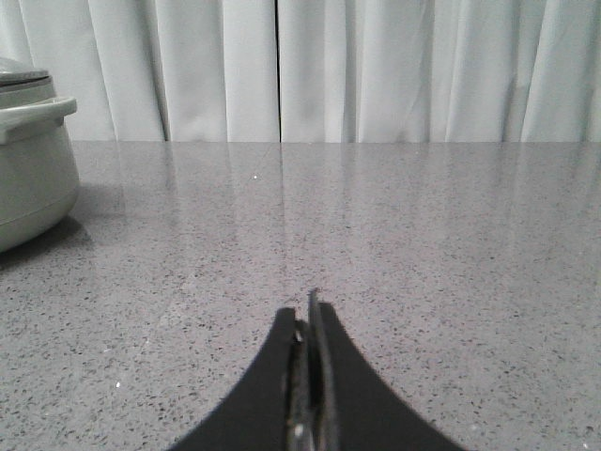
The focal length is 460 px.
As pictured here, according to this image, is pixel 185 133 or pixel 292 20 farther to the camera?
pixel 185 133

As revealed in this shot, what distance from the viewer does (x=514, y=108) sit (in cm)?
72.1

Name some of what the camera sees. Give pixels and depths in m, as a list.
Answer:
- pot (28, 160): 0.368 m

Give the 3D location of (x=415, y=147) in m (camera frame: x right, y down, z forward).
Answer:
(0.184, -0.104, 0.721)

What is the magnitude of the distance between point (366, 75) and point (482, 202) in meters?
0.312

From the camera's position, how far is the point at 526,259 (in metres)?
0.371

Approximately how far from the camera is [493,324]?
29.0 centimetres

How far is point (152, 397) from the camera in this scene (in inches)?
9.37

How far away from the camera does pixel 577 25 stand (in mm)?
662

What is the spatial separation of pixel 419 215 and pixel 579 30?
17.08 inches

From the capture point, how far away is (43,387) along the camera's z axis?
24.7 cm

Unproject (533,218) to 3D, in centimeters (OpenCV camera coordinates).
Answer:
(22.8, 0.4, 45.0)

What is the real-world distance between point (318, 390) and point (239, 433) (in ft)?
0.083

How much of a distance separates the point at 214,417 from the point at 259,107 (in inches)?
28.18

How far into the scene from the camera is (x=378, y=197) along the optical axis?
51.3 centimetres

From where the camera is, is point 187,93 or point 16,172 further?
point 187,93

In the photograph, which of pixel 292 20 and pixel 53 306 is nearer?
pixel 53 306

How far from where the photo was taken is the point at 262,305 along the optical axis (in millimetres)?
315
